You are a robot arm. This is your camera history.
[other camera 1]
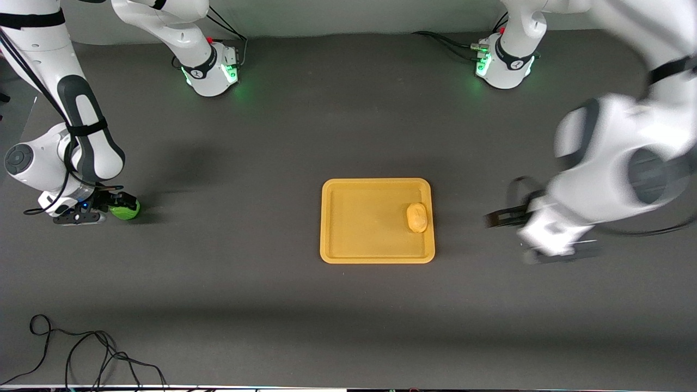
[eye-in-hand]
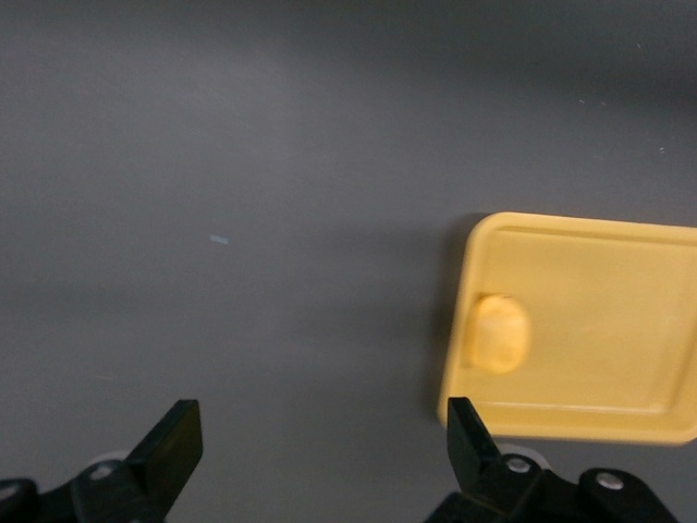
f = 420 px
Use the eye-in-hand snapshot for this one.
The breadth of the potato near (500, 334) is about 6.7cm.
